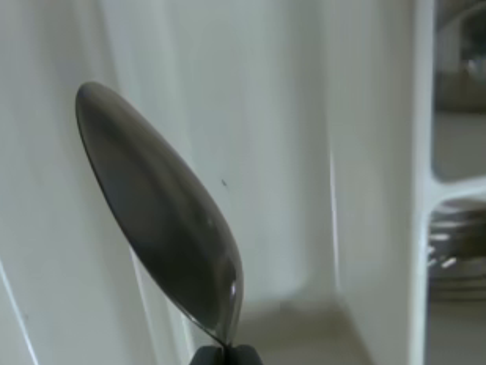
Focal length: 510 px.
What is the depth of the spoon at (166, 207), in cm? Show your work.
Physical size ≈ 1.8 cm
Edges: (125, 235), (202, 184)
Size in the image = √((202 - 125)² + (235 - 184)²) = 92 px
Depth = focal length · physical size / size in the image = 510 · 1.8 / 92 = 10.0 cm
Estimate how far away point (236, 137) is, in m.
0.191
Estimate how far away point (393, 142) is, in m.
0.160
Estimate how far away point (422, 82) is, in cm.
14.5
